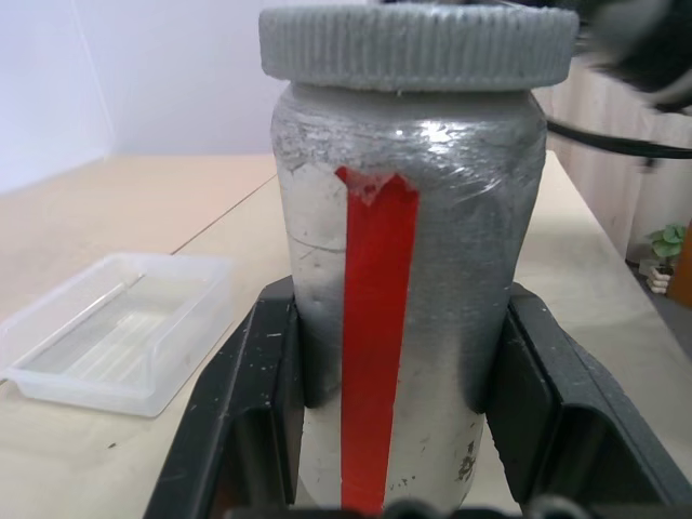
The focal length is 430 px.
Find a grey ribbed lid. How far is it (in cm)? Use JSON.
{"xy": [415, 47], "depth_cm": 5.4}
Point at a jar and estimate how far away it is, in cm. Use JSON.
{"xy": [404, 323], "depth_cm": 6.6}
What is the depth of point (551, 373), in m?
0.06
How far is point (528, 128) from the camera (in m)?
0.06
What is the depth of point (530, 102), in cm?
6.3
